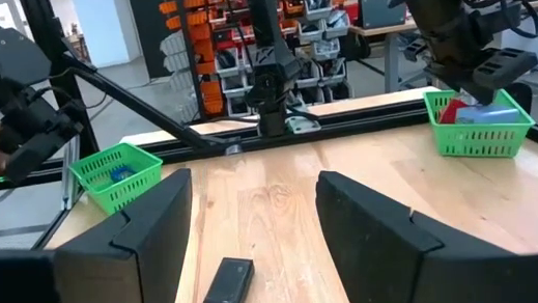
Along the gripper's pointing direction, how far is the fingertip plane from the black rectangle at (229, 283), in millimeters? ~159 mm
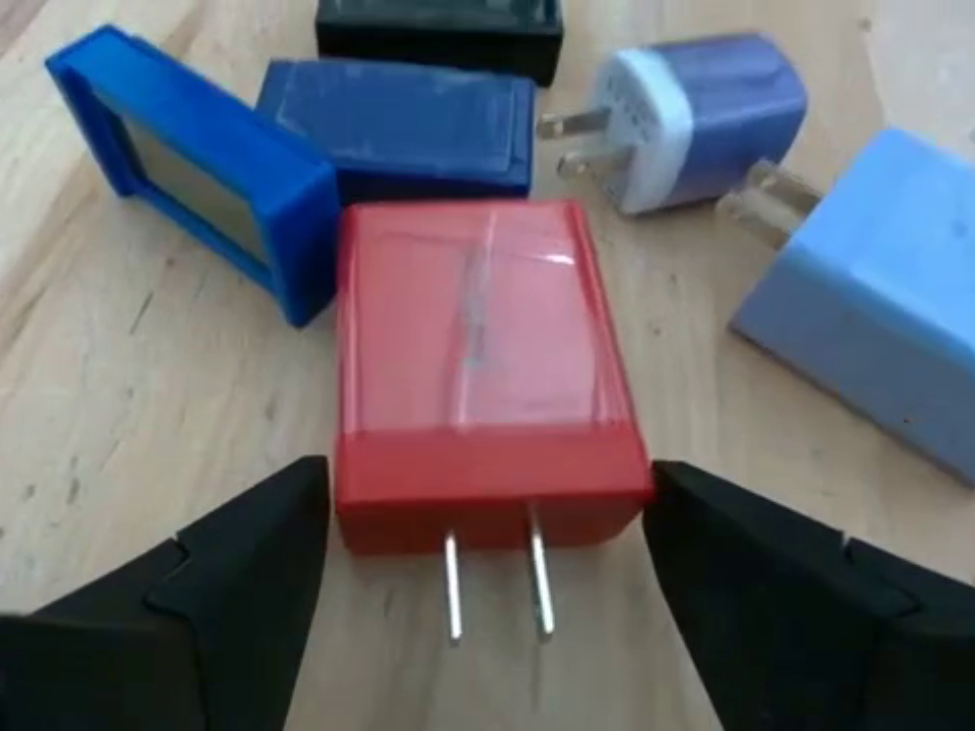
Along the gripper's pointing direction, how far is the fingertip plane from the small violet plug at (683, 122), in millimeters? ~41 mm
